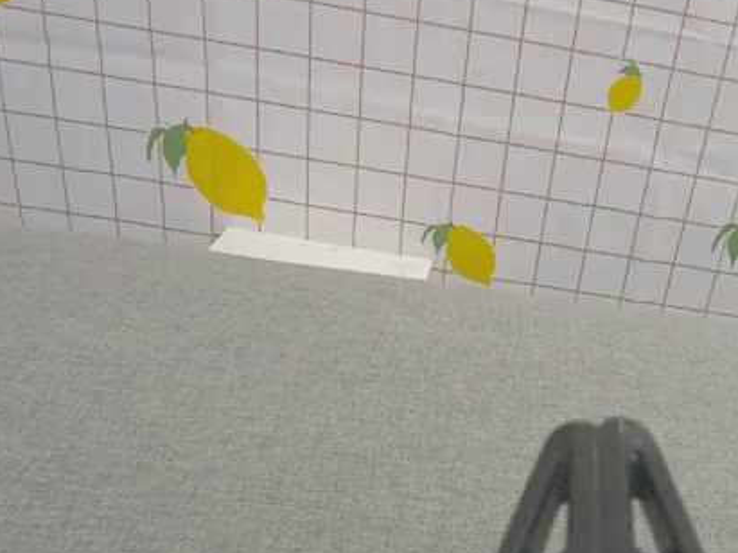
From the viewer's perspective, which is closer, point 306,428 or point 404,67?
point 306,428

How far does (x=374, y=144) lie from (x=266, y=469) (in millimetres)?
677

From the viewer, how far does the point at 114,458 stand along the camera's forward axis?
30.6 cm

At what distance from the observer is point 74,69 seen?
38.33 inches

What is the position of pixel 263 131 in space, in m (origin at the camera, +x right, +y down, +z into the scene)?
(-0.101, -0.144, 0.966)

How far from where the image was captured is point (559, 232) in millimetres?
949

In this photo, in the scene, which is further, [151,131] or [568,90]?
[151,131]

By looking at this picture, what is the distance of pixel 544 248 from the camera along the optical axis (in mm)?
959

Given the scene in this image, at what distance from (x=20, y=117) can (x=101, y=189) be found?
0.099 meters

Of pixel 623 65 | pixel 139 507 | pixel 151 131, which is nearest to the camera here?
pixel 139 507

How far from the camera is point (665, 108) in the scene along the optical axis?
87.1 cm

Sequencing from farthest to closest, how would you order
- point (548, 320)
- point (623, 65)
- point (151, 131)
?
point (151, 131) → point (623, 65) → point (548, 320)

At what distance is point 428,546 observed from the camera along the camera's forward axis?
0.268m

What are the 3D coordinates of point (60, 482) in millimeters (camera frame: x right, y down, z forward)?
(-94, 65, 295)

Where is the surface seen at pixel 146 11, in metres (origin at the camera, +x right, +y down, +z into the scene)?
(-0.202, -0.247, 0.934)

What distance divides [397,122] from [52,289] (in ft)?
1.835

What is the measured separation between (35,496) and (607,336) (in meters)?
0.245

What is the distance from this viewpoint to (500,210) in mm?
951

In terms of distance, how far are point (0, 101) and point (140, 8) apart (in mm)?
186

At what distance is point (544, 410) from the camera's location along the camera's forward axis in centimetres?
34.1

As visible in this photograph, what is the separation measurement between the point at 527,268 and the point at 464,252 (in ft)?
0.232

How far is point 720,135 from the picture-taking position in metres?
0.870
